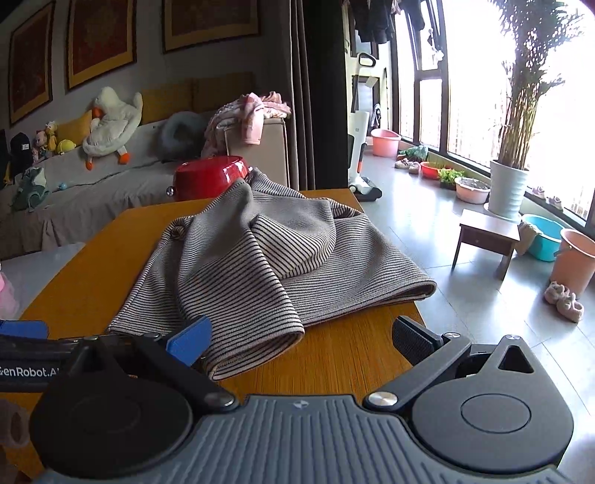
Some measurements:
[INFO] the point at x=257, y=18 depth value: 51.9 in
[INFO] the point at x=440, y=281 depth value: 44.9 in
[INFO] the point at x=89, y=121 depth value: 56.1 in
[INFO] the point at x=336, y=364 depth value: 8.1 in
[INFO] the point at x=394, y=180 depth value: 96.8 in
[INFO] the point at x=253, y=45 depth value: 56.0 in
